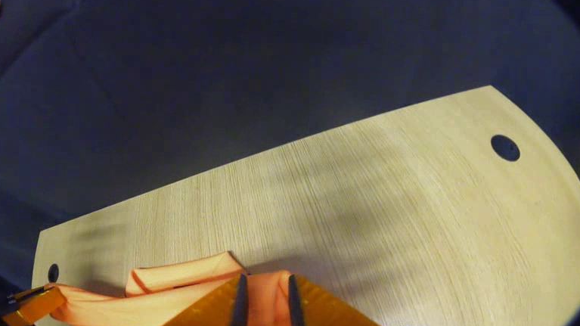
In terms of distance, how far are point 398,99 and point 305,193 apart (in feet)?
0.657

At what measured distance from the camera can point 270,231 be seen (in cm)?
25.3

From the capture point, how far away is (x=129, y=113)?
218 mm

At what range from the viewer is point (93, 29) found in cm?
12.6

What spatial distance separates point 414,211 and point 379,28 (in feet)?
0.718

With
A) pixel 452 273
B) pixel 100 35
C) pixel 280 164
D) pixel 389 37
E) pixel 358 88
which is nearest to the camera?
pixel 100 35

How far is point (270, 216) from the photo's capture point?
265mm

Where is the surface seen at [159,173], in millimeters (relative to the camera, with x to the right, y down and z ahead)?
(-188, 16, 315)

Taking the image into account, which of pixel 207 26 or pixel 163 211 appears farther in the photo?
pixel 163 211

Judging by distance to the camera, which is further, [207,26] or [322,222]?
[322,222]

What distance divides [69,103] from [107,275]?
27.0cm

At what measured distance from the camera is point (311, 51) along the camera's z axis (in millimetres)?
220

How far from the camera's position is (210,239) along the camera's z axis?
0.849 feet

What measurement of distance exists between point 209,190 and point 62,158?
0.231 metres

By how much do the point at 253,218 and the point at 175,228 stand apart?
4.35 inches

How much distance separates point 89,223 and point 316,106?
0.442 metres

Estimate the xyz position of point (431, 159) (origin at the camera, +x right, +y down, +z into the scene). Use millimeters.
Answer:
(178, -7, 269)

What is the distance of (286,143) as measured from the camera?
336 millimetres

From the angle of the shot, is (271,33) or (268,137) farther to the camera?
(268,137)

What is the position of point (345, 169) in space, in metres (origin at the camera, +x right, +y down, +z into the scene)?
(0.068, 0.009, 0.289)

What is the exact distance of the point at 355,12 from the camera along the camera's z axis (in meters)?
0.185

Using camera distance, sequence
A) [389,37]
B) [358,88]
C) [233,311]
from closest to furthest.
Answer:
[233,311] → [389,37] → [358,88]

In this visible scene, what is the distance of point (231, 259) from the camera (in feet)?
0.752
